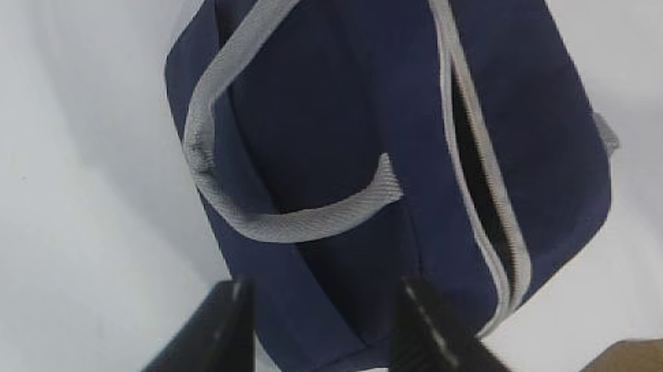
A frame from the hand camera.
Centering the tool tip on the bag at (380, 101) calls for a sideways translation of 2.6cm right.
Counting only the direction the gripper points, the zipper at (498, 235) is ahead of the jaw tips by 17.2cm.
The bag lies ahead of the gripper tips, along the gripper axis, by 17.2cm.
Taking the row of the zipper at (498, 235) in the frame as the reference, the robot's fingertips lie below it.
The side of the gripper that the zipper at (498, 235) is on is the right.
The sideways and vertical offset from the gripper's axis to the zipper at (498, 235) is 8.2cm right and 7.3cm down.
